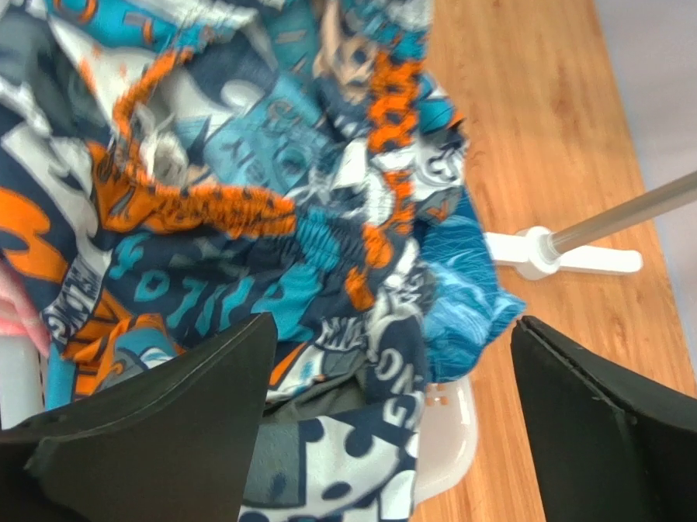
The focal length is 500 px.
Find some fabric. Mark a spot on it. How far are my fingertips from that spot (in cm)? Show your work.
Where the fingertips would meet: at (390, 324), depth ≈ 14.9 cm
Fabric: at (214, 141), depth ≈ 26.4 cm
Forward = object depth - fingertip depth = 26.4 - 14.9 = 11.5 cm
Right of the fingertips ≈ -9.4 cm
Down from the fingertips ≈ -8.3 cm
Total distance = √(forward² + right² + down²) = √(11.5² + (-9.4)² + (-8.3)²) = 17.0 cm
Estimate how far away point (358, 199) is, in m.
0.258
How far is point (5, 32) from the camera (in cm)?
22.2
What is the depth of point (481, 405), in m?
0.497
